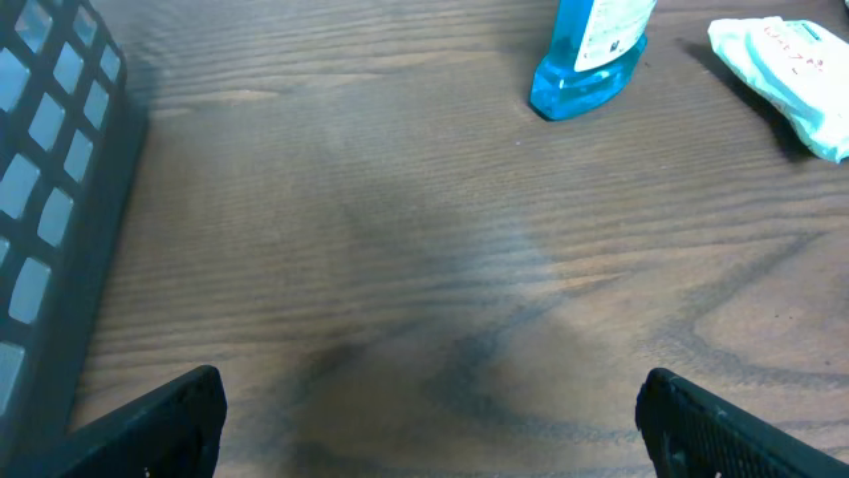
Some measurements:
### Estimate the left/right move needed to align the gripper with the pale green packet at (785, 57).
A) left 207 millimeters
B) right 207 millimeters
B

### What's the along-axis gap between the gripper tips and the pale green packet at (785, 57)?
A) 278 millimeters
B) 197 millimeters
B

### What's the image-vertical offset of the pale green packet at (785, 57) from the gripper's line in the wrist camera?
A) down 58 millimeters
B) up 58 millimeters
B

